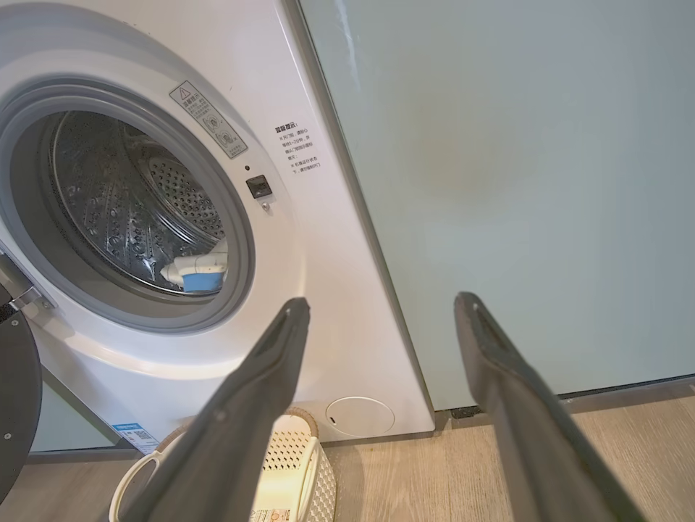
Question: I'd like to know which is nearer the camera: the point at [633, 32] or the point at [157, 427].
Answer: the point at [633, 32]

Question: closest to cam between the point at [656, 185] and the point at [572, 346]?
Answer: the point at [656, 185]

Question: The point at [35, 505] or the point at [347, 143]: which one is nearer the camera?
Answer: the point at [347, 143]

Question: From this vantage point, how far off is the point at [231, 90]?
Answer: roughly 31.2 centimeters

